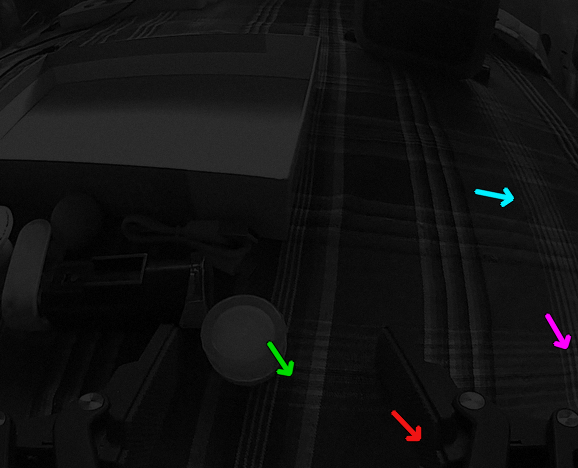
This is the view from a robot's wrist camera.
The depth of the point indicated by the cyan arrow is seventeen centimetres.
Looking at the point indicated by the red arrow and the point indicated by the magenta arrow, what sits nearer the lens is the point indicated by the red arrow.
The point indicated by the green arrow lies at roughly twelve centimetres from the camera.
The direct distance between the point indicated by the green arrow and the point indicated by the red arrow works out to five centimetres.
